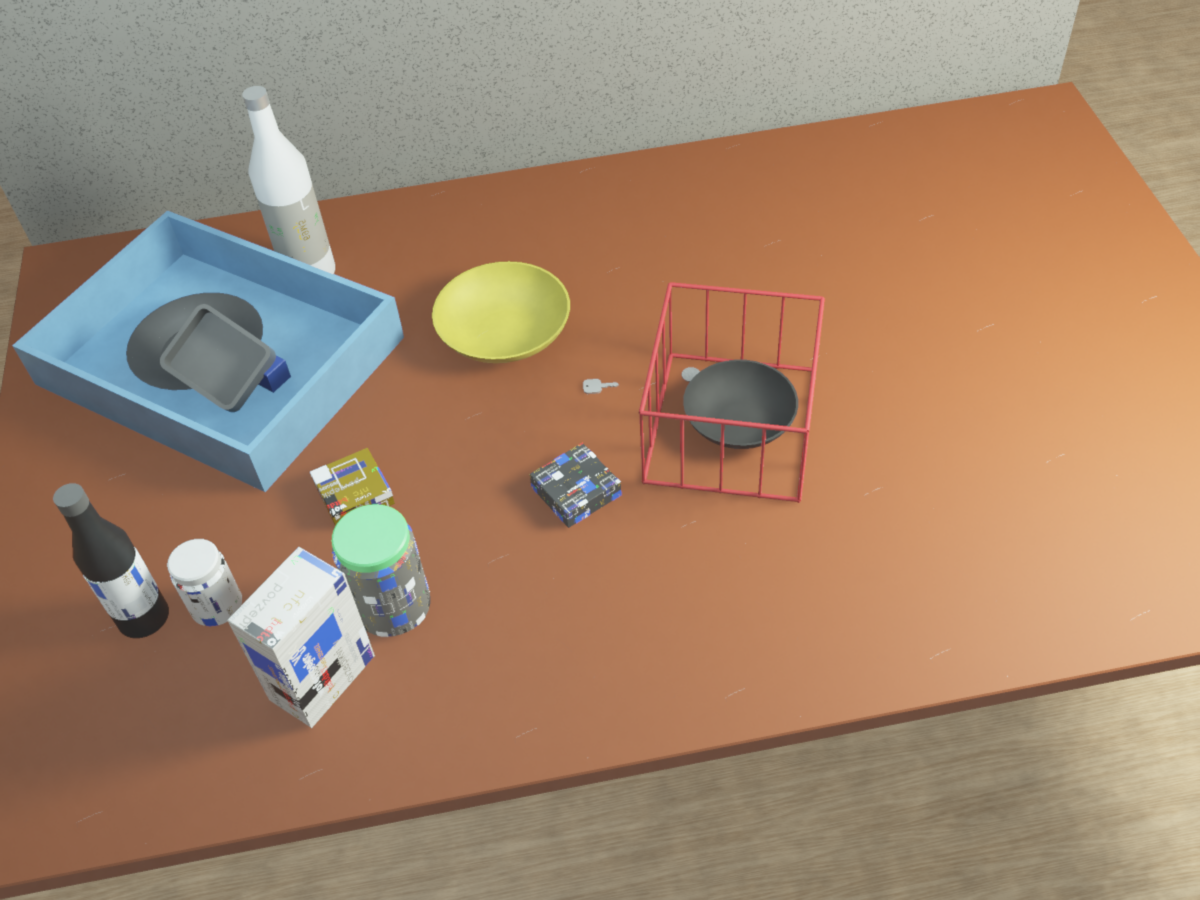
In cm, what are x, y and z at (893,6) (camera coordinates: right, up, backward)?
(44.5, 67.2, -192.6)

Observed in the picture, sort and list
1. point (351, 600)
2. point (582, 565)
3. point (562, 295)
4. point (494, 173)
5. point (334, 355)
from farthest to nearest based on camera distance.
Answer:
point (494, 173)
point (562, 295)
point (334, 355)
point (582, 565)
point (351, 600)

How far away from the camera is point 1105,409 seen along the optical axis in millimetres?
1592

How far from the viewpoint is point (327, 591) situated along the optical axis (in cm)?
128.0

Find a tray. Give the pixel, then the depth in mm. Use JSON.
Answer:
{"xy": [217, 358], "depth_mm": 1661}

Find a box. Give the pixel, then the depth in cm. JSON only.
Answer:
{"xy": [303, 636], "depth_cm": 127.7}

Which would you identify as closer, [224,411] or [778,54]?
[224,411]

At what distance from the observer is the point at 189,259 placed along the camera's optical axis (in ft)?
6.098

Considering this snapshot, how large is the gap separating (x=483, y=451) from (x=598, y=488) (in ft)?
0.567

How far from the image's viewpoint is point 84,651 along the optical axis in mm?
1444

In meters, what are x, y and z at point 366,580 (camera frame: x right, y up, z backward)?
(-0.246, -0.138, -1.341)

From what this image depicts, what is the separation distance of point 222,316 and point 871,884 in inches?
53.48

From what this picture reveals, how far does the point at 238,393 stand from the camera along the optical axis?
5.351ft

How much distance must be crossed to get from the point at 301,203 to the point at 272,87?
24.7 cm

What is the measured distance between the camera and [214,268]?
72.56 inches

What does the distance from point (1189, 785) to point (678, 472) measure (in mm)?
1213

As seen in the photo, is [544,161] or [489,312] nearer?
[489,312]

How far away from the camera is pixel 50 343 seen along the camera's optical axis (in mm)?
1703

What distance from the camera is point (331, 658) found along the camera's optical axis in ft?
4.403
